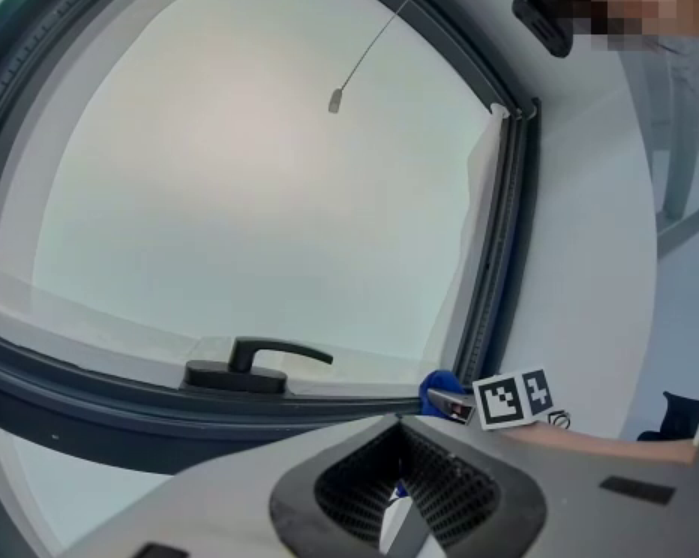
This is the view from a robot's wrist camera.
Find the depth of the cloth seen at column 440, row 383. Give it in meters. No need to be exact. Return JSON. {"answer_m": 0.34}
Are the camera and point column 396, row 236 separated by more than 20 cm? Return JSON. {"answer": true}
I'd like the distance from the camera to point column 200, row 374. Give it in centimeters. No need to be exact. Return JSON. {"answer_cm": 22}
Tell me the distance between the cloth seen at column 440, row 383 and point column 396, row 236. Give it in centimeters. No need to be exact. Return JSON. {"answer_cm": 26}
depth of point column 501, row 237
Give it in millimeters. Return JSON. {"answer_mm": 399}
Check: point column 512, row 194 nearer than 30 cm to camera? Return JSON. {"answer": false}
